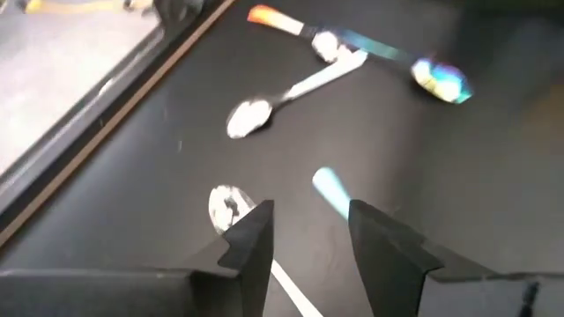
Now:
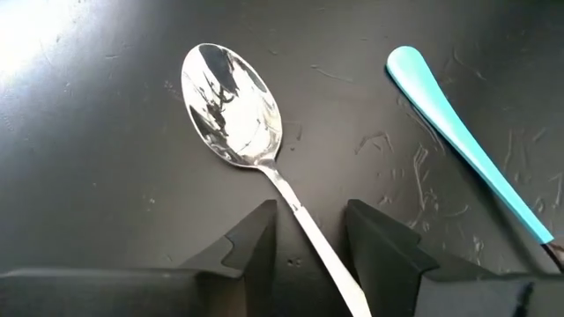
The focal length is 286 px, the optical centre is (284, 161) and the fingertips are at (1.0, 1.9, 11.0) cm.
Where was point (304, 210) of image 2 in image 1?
[285, 276]
